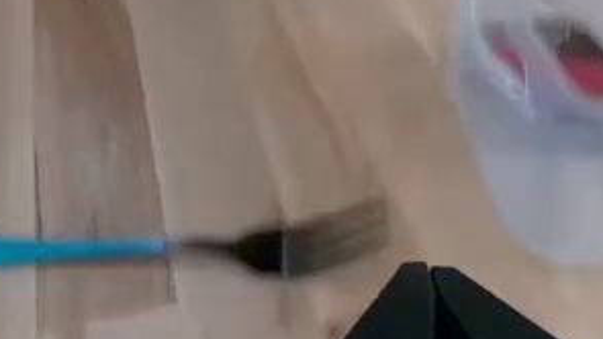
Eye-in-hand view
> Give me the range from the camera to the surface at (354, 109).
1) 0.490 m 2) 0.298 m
2) 0.298 m
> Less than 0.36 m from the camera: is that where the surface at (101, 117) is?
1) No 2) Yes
2) Yes
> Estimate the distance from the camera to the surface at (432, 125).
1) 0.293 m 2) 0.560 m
1) 0.293 m
